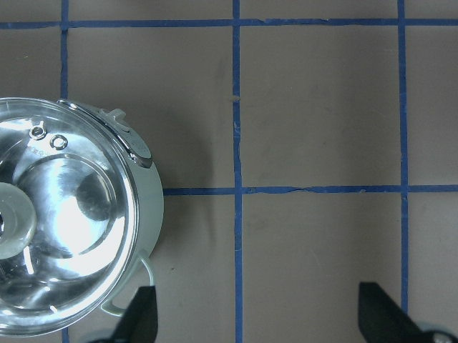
### What is the remaining forward travel for the fingers to reach the lid? (in centimeters) Just the number.
24.2

### Must the jaws be moved left so they line up with the lid?
Yep

